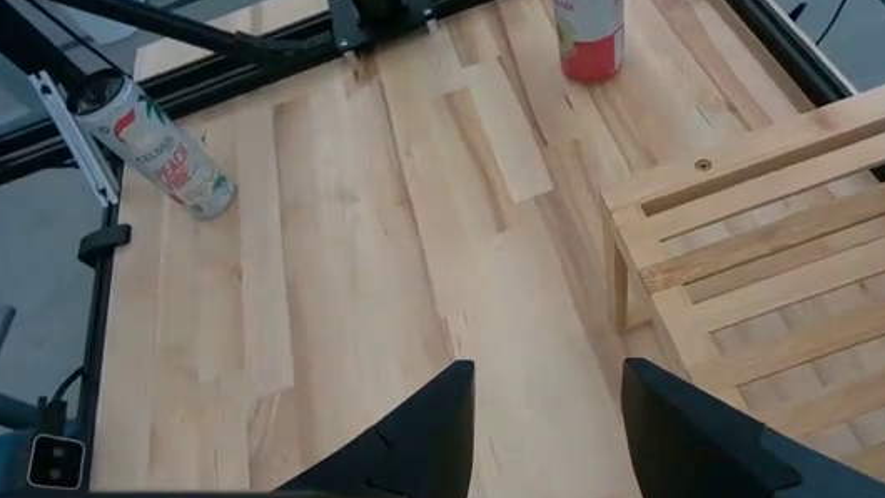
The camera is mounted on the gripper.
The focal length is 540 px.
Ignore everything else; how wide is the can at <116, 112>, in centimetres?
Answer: 5.3
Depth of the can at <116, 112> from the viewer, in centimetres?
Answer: 45.2
